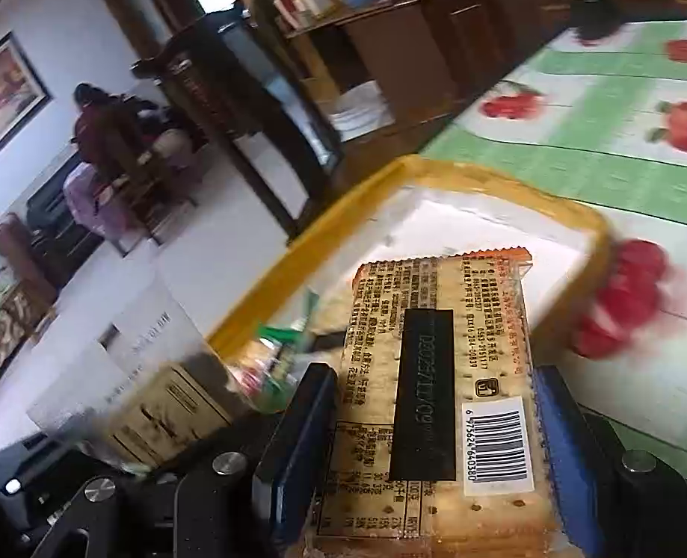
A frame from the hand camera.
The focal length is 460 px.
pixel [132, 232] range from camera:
327 centimetres
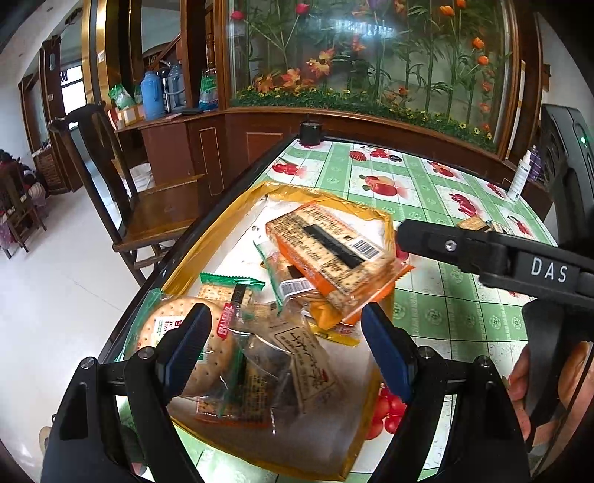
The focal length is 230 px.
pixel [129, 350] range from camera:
13 centimetres
